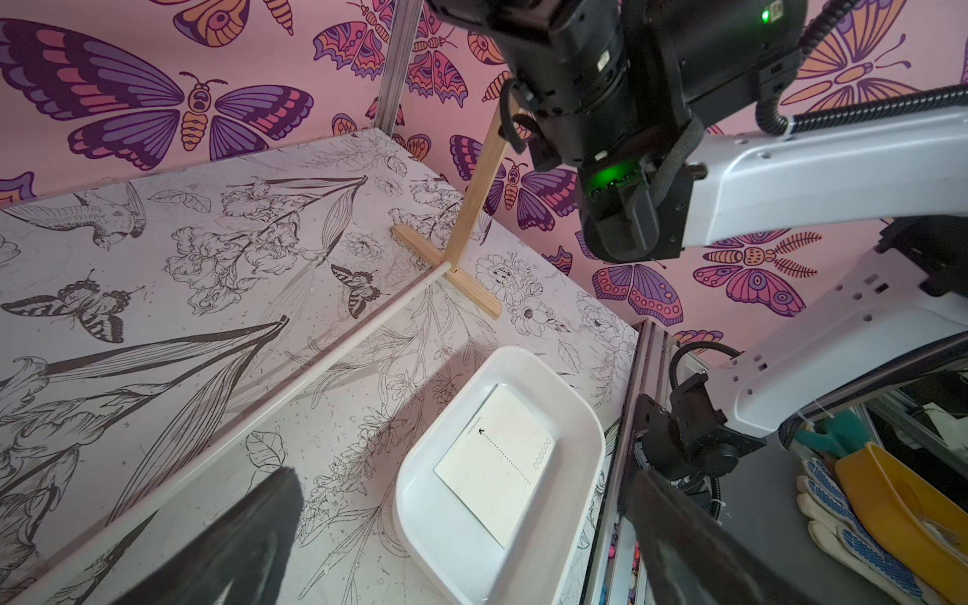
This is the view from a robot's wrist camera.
(1) Tell me the distance from the viewpoint to the thin white dowel located at column 106, row 538. (in millimetres) Just the number.
Solution: 247
(2) By how much, and which way, is the thin white dowel located at column 106, row 538 off to the side of the gripper? (in millimetres)
Solution: 264 to the left
(3) The thin white dowel located at column 106, row 538: how far above or below the gripper axis, as the wrist camera sees it? (in millimetres)
Solution: 172 down
